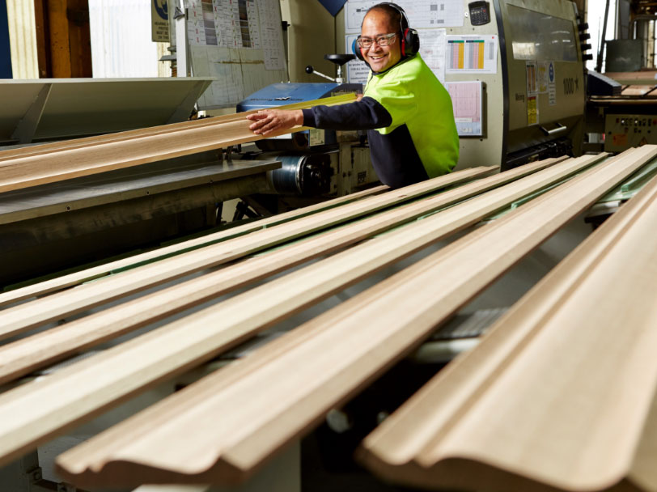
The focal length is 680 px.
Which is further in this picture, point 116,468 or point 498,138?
point 498,138

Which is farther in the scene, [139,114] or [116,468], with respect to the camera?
[139,114]

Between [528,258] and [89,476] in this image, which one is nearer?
[89,476]

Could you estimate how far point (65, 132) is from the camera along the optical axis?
2496mm

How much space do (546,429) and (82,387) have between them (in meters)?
0.38

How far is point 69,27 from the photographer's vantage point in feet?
16.8

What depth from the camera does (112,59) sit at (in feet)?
17.9

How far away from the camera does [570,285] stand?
0.74 m

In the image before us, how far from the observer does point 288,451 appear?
58 centimetres

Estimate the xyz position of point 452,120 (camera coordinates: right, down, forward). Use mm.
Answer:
(471, -477, 2576)

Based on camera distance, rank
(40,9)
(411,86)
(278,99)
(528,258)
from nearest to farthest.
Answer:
1. (528,258)
2. (411,86)
3. (278,99)
4. (40,9)

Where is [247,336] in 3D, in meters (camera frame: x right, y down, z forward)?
(-0.08, 0.09, 0.67)

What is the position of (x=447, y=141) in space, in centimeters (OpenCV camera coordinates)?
(45, -39, 255)

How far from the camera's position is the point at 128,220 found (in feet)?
6.57

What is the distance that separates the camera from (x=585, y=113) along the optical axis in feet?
15.3

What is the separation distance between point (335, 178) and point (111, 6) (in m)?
3.45

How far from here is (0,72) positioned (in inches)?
152

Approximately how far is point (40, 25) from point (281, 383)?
17.4ft

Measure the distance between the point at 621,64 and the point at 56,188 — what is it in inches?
251

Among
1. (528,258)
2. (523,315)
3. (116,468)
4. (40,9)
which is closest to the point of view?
(116,468)

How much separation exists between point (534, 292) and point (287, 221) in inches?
33.2

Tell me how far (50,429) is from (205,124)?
1743mm

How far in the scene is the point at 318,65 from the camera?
376 cm
